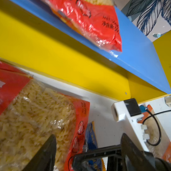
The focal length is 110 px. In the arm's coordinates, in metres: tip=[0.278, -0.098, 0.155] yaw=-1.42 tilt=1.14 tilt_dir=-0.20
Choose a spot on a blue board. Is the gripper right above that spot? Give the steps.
Blue board: at (141, 59)
Spot straight below the gripper: (41, 143)
Offset right in the picture ≈ 0.164 m
Offset up in the picture ≈ 0.167 m
Picture right, in the arm's axes = (cos(yaw), sin(yaw)) = (cos(-1.42), sin(-1.42)) = (0.150, -0.989)
Picture up, in the arm's axes = (-sin(yaw), cos(yaw)) = (0.989, 0.150)
Move = offset right * picture right + offset up * picture up = 0.164 * (0.150, -0.989) + 0.167 * (0.989, 0.150) = (0.190, -0.137) m
New position = tip + move = (0.278, -0.098) + (0.190, -0.137) = (0.468, -0.235) m
Length of the move = sqrt(0.190^2 + (-0.137)^2) = 0.234 m
Lined up (within 0.02 m)? 0.234 >= 0.02, so no
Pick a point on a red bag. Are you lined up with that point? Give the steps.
Red bag: at (2, 116)
Spot straight below the gripper: (41, 143)
Offset right in the picture ≈ -0.068 m
Offset up in the picture ≈ 0.024 m
Picture right, in the arm's axes = (cos(yaw), sin(yaw)) = (cos(-1.42), sin(-1.42)) = (0.150, -0.989)
Picture up, in the arm's axes = (-sin(yaw), cos(yaw)) = (0.989, 0.150)
Move = offset right * picture right + offset up * picture up = -0.068 * (0.150, -0.989) + 0.024 * (0.989, 0.150) = (0.014, 0.071) m
New position = tip + move = (0.278, -0.098) + (0.014, 0.071) = (0.292, -0.027) m
Length of the move = sqrt(0.014^2 + 0.071^2) = 0.072 m
Lined up (within 0.02 m)? 0.072 >= 0.02, so no
